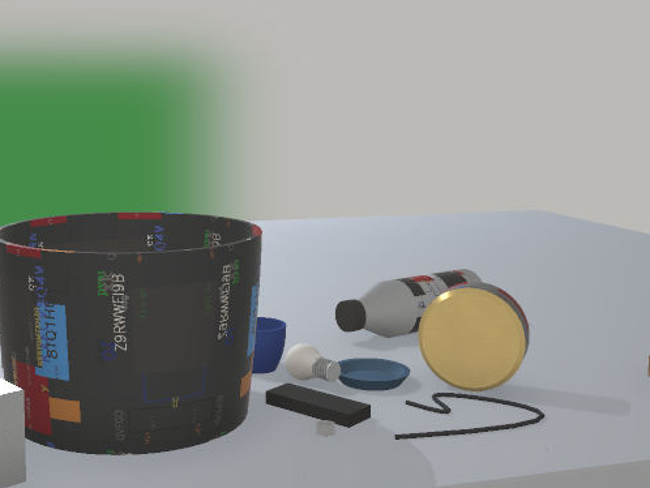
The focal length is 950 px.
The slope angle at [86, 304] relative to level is 87°.
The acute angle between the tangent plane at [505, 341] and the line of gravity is 0°.
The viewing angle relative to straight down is 80°.
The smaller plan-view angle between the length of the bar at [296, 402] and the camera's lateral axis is 36°.
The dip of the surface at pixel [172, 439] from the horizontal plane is 84°.
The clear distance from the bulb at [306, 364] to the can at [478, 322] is 0.068 meters.
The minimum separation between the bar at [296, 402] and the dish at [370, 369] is 0.041 meters.
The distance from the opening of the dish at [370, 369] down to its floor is 0.008 meters.
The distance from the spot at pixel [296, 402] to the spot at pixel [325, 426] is 0.049 meters.
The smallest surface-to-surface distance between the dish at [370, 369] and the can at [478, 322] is 0.015 meters.
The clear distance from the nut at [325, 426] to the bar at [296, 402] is 0.012 meters.
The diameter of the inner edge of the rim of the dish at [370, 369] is 0.055 meters.
